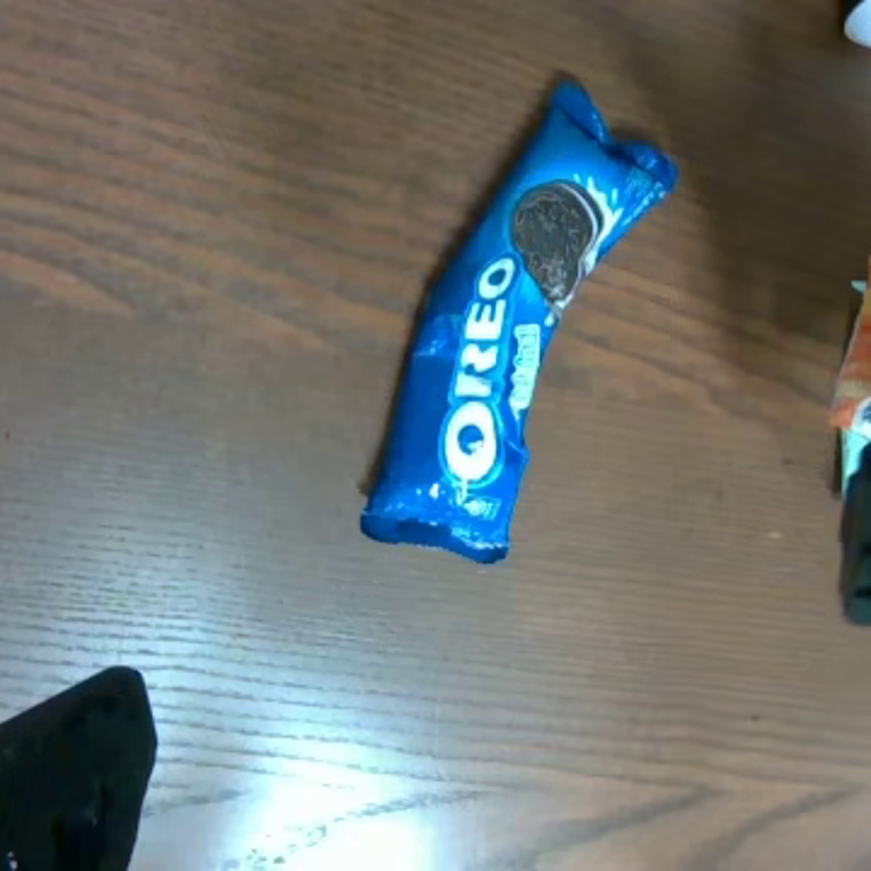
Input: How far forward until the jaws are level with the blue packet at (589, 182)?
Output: 24.5 cm.
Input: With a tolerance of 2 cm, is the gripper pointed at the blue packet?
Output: No.
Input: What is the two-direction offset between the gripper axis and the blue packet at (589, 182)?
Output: 2.6 cm right and 2.7 cm up.
